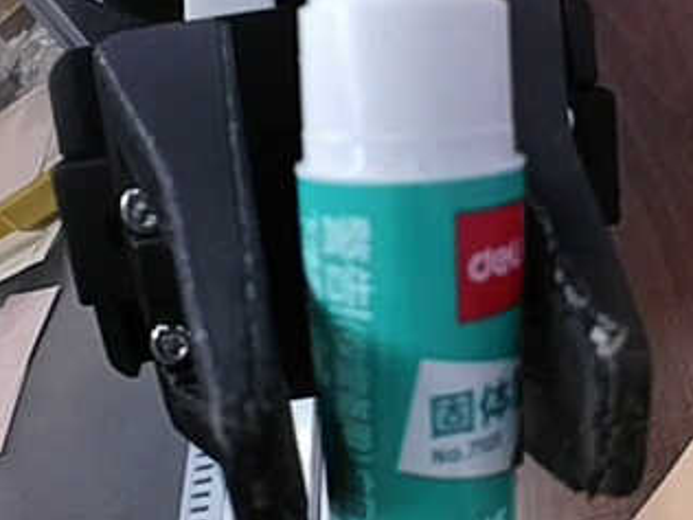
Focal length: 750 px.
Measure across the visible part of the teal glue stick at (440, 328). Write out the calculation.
Real size ~ 1.7 cm
Opposite edges: (312, 328), (518, 328)
Size in pixels = 518 - 312 = 206 px
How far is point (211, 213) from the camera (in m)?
0.072
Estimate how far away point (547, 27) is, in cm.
10.5
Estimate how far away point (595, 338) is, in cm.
5.5
